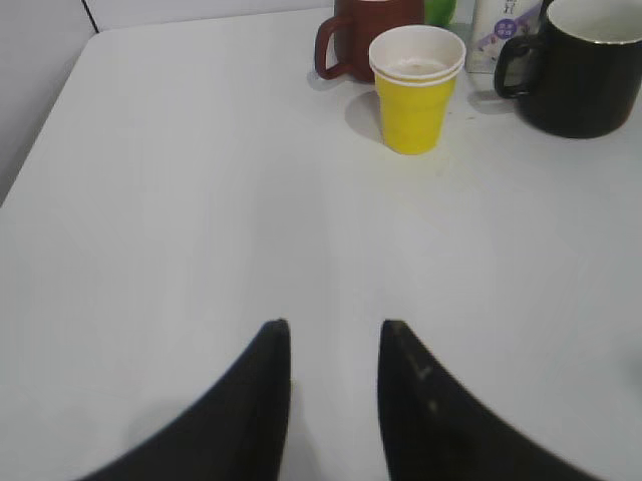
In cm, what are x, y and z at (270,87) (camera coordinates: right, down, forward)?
(-5.2, -13.9, 50.4)

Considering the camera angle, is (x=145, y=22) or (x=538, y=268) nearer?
(x=538, y=268)

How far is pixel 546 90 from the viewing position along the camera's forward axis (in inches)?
15.81

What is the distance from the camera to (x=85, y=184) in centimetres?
42.9

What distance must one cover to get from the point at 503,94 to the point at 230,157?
0.240 metres

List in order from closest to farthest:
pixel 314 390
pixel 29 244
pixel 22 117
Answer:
pixel 314 390 → pixel 29 244 → pixel 22 117

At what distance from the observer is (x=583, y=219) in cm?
35.4

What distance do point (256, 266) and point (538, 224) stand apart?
20.4 centimetres

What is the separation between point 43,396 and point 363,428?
195 millimetres

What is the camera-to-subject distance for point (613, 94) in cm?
38.1

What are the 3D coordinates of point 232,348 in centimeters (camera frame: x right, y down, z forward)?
(-5.6, 7.9, 31.3)

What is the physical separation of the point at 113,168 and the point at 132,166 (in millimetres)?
17

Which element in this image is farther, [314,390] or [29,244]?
[29,244]

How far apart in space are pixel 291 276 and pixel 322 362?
6.8 cm

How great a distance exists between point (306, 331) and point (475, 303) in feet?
0.361

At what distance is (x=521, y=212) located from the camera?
0.363 meters

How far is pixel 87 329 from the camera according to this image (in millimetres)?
332

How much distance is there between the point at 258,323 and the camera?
0.323 meters

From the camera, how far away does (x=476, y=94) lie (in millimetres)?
464

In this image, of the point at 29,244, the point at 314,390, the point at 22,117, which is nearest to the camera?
the point at 314,390

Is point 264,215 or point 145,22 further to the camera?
point 145,22

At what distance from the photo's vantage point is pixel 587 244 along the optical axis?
340mm

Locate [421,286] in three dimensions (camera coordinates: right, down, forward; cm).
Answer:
(6.7, 4.2, 33.0)
